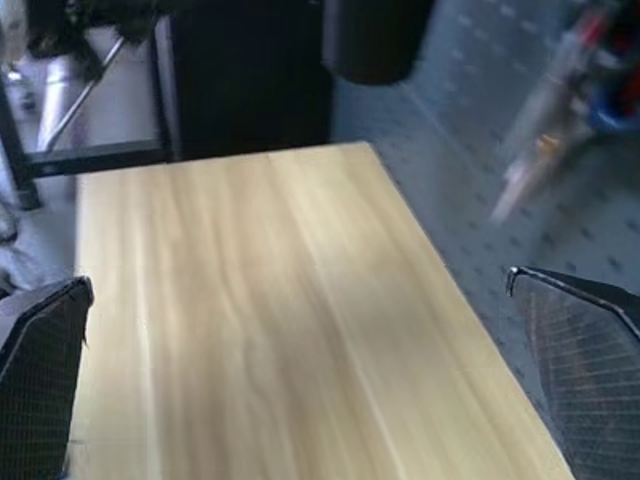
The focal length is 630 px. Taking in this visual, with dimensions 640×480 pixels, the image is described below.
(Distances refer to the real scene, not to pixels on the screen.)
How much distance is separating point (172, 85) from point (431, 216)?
1.424 ft

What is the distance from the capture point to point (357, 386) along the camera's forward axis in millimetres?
410

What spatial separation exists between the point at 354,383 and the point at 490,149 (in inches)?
6.82

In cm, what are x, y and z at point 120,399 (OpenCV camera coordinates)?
(-12.7, 10.2, 38.9)

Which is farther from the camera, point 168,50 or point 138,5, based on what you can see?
point 168,50

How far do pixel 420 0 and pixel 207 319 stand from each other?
24.9cm

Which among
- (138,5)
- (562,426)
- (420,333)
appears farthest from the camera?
(420,333)

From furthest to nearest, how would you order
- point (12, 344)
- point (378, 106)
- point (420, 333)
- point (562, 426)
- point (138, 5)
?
point (378, 106), point (420, 333), point (138, 5), point (562, 426), point (12, 344)

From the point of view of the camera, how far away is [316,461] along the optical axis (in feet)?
1.205

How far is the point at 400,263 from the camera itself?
19.80 inches

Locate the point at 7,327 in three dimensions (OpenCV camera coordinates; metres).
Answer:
(-0.039, 0.011, 0.075)

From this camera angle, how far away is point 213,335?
1.424ft

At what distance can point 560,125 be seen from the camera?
0.311m

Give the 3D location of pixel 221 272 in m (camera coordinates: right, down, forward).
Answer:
(-0.077, 0.026, 0.482)

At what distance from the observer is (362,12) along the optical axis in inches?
14.44

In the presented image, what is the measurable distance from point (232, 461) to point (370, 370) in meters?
0.110

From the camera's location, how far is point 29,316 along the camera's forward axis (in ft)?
0.259

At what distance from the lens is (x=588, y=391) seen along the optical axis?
0.291 feet

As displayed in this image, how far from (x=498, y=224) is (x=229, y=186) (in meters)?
0.248

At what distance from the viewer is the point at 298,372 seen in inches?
16.34

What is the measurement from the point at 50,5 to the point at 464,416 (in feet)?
1.075

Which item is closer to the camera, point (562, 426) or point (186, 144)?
point (562, 426)

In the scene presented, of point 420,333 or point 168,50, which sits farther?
point 168,50
